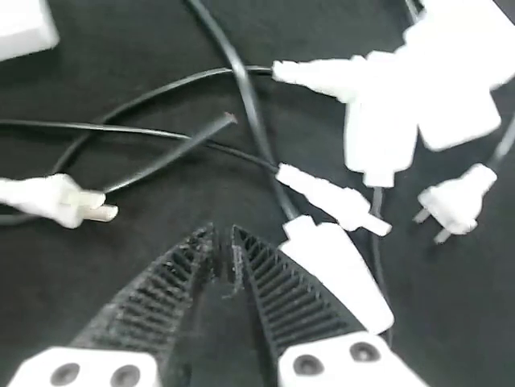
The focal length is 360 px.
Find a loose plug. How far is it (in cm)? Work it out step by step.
Position in the image: (455, 198)
Edge pixels: (447, 180), (471, 230)
Apparent size = sqrt((471 - 447)**2 + (230 - 180)**2) = 55 px
Real size ~ 2.5 cm
Distance from the camera = focal length * real size / apparent size = 360 * 2.5 / 55 = 16.4 cm
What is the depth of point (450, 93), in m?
0.168
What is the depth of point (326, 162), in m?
0.179
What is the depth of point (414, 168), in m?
0.186
